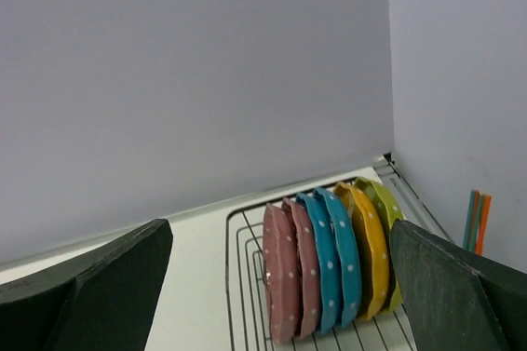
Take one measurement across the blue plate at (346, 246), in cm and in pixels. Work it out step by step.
Physical size ≈ 15.3 cm
Edge pixels: (329, 190), (355, 315)
Apparent size = √((355 − 329)² + (315 − 190)²) = 128 px
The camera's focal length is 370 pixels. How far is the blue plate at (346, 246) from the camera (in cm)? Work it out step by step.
Distance = focal length × physical size / apparent size = 370 × 15.3 / 128 = 44.2 cm
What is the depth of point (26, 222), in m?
0.798
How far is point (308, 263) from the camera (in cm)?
41.8
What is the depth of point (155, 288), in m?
0.133
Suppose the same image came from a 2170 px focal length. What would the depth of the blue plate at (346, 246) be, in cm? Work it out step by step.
Distance = focal length × physical size / apparent size = 2170 × 15.3 / 128 = 259.4 cm
